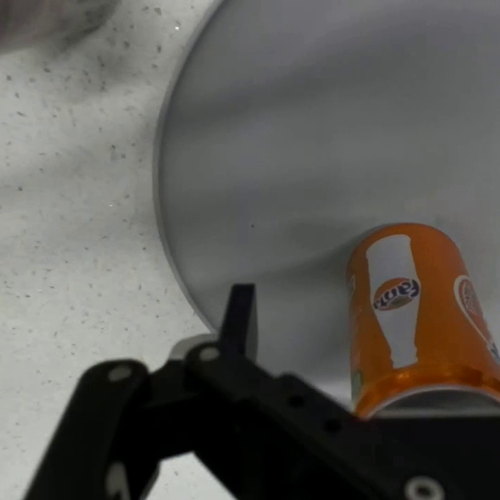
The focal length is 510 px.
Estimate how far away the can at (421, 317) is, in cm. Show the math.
Physical size ≈ 5.2 cm
Edges: (351, 322), (483, 314)
Size in pixels = sqrt((483 - 351)^2 + (322 - 314)^2) = 132 px
Distance from the camera = focal length * physical size / size in pixels = 510 * 5.2 / 132 = 20.1 cm
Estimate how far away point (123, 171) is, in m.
0.24
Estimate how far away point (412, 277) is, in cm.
20.5
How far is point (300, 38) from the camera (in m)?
0.20
